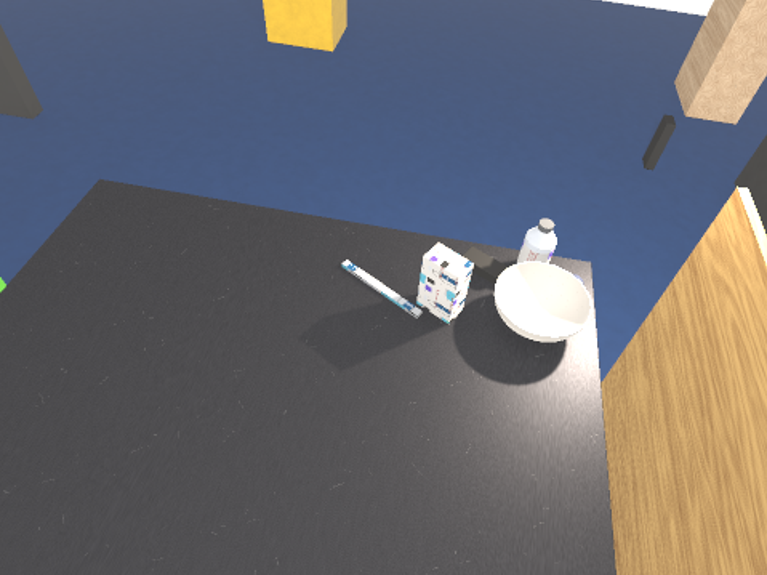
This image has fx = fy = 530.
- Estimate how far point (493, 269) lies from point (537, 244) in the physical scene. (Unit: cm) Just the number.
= 10.4
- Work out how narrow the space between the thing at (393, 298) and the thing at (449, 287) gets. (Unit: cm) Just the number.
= 1.3
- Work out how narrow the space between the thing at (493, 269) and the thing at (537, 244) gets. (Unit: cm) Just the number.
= 2.3
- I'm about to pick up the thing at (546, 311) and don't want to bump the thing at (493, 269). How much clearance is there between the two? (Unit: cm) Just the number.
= 2.5
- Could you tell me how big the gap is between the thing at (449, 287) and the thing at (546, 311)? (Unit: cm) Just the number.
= 5.2
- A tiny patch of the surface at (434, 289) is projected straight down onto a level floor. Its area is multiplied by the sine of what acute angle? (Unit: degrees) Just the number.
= 0
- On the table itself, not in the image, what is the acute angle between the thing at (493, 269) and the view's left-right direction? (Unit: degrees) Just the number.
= 39
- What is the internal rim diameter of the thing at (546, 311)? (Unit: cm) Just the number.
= 18.0
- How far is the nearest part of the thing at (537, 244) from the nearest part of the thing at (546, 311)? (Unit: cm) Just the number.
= 1.5
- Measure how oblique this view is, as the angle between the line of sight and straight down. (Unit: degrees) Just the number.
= 41
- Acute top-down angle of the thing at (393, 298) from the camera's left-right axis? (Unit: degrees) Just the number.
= 41
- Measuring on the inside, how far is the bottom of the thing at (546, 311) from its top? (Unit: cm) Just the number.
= 6.8
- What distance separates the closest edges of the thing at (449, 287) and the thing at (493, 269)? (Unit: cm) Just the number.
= 10.1
